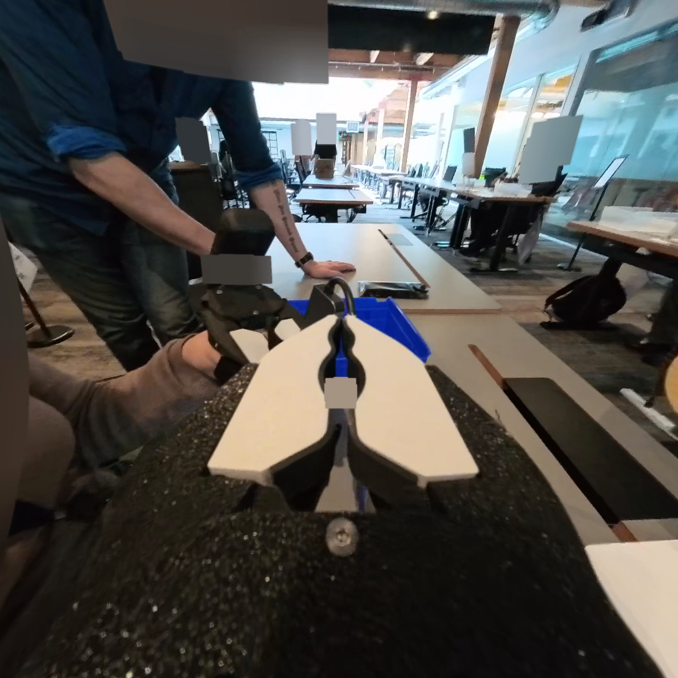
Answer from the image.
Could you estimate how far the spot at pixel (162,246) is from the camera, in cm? 83.8
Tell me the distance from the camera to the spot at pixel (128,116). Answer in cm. 61.5
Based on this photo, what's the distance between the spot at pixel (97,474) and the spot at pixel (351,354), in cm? 40.6
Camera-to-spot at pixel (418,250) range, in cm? 129.3
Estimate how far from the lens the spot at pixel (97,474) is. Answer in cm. 33.7
